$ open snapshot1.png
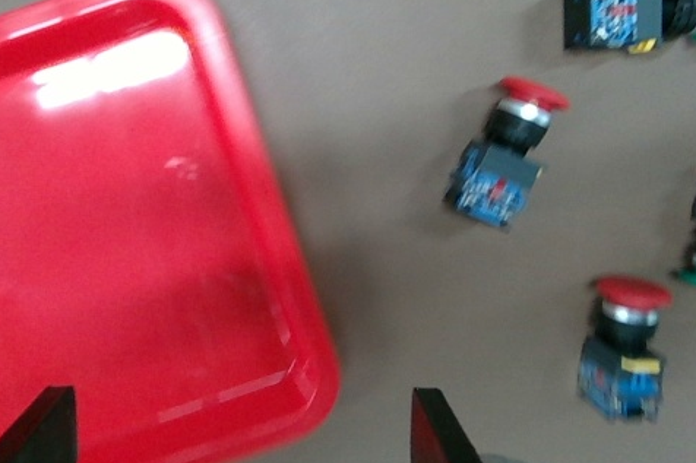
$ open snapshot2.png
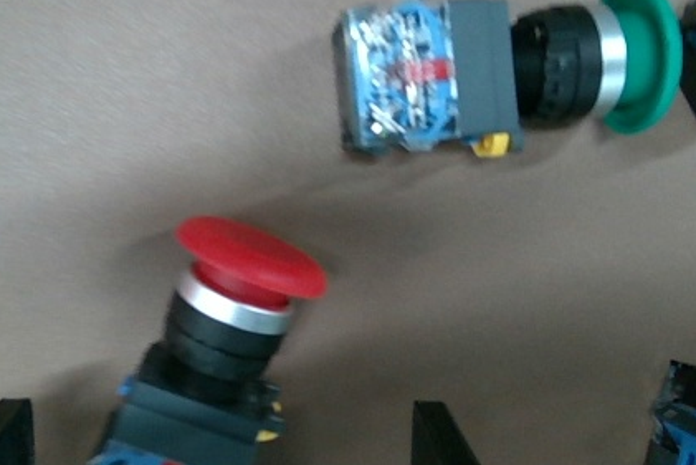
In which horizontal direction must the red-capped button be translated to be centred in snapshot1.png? left
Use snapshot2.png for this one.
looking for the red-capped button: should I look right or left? left
